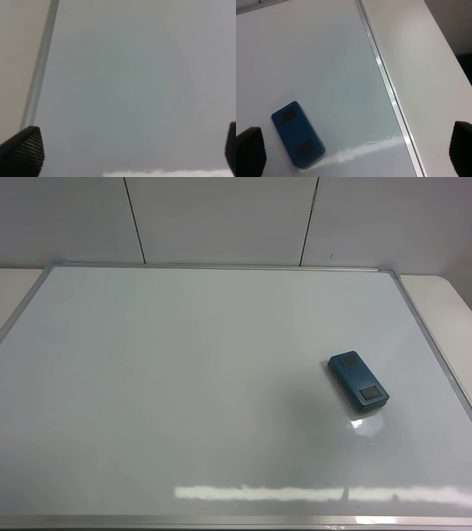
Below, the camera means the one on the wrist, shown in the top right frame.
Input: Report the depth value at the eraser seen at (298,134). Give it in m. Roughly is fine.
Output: The depth is 0.40 m.
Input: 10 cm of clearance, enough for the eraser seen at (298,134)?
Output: yes
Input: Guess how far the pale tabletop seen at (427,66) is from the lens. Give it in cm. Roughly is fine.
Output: 45 cm from the camera.
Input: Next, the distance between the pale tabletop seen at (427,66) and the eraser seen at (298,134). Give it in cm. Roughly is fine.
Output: About 29 cm.
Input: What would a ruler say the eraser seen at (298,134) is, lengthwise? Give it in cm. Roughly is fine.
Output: I make the eraser seen at (298,134) about 12 cm.
